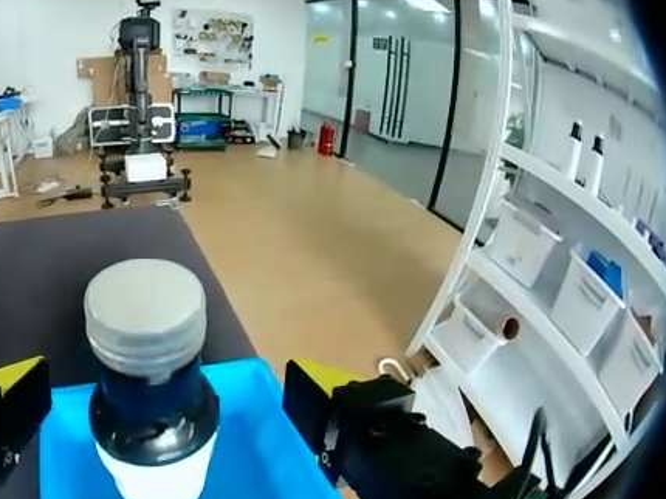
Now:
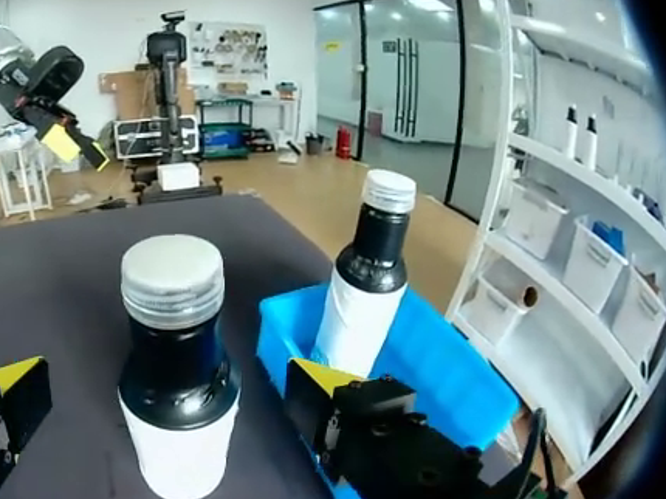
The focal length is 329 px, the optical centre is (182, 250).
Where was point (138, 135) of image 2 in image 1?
[110, 122]
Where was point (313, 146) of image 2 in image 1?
[295, 141]
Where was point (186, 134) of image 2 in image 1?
[161, 122]
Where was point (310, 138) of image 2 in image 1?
[292, 133]
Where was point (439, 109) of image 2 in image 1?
[428, 111]
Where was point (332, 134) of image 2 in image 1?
[315, 129]
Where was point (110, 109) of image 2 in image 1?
[87, 94]
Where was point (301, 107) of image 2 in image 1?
[284, 100]
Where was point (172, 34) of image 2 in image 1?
[146, 20]
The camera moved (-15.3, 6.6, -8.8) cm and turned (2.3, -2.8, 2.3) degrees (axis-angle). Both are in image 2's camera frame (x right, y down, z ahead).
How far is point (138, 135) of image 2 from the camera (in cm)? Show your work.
Match in image 1: (110, 122)
Lens distortion: too large to triangulate
Depth by eye ≈ 337.3 cm
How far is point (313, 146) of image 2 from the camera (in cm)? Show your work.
Match in image 1: (295, 141)
Lens distortion: too large to triangulate
Depth by eye ≈ 396.9 cm
